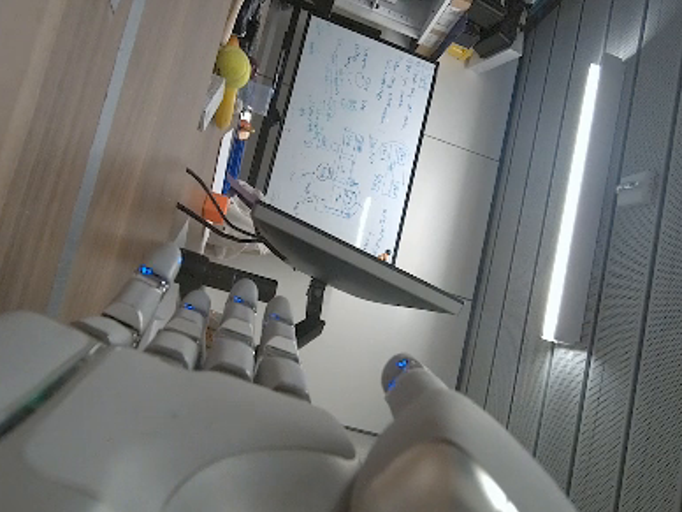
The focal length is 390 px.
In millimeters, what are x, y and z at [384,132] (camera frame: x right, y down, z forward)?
(219, -613, 2179)

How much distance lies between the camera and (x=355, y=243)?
207.6 cm

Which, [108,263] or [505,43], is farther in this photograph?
[505,43]

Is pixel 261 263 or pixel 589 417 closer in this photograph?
pixel 589 417

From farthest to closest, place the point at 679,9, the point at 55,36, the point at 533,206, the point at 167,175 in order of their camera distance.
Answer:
the point at 533,206 → the point at 679,9 → the point at 167,175 → the point at 55,36

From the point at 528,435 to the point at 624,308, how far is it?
2.152 feet

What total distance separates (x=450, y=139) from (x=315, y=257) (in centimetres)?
217.1

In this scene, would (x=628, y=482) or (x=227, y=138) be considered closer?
(x=227, y=138)

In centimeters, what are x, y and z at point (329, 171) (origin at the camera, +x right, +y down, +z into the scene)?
(-7.2, -40.8, 207.9)

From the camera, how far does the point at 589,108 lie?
6.124 feet

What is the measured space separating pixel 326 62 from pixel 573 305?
1.61 metres

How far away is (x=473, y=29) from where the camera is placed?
242.2cm

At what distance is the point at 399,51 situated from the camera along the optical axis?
7.408ft

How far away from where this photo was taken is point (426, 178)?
8.216 ft

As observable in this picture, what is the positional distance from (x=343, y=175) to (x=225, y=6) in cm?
159.6

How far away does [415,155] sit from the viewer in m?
2.21

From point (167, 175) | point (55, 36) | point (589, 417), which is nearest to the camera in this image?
point (55, 36)

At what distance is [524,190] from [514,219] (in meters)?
0.15

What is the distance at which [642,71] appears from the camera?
5.988 ft

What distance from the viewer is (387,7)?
7.795 ft

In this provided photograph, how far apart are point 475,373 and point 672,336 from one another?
1.01 meters

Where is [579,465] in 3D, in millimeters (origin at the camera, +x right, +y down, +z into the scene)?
(911, 752, 1572)

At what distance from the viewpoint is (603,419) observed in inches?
60.46
